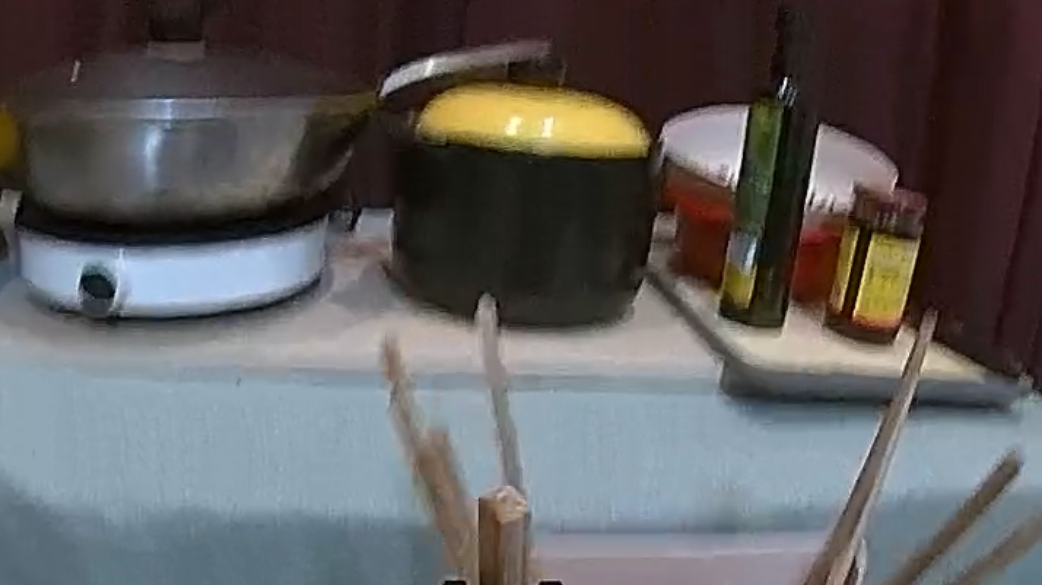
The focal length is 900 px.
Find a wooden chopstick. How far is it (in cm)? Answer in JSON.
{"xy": [832, 563], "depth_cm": 38.5}
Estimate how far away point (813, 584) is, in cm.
38.7
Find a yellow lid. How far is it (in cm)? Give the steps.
Position in the image: (556, 121)
Endpoints: (425, 106), (647, 132)
Size in pixels = √((647 − 425)² + (132 − 106)²) = 224 px
Real size ≈ 17.1 cm
Depth = focal length × real size / size in pixels = 900 × 17.1 / 224 = 68.7 cm
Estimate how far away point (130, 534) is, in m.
0.512
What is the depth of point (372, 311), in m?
0.684
